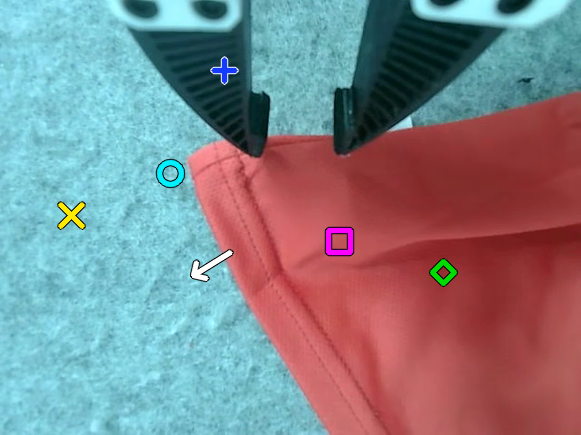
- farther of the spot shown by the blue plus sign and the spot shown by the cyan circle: The spot shown by the cyan circle.
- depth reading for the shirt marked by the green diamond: 142 millimetres.
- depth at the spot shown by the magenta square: 138 millimetres.
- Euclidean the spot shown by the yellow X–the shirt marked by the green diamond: 134 millimetres.
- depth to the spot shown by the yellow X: 152 millimetres.
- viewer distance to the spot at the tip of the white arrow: 153 millimetres.
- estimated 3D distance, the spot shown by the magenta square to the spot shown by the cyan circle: 69 millimetres.
